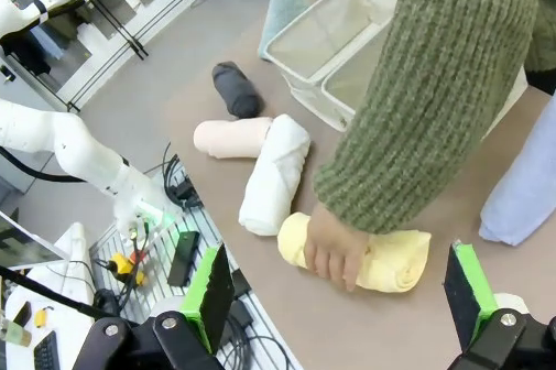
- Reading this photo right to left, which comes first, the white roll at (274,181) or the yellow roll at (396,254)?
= the yellow roll
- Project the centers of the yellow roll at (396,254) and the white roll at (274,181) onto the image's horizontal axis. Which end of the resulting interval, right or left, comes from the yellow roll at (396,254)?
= right
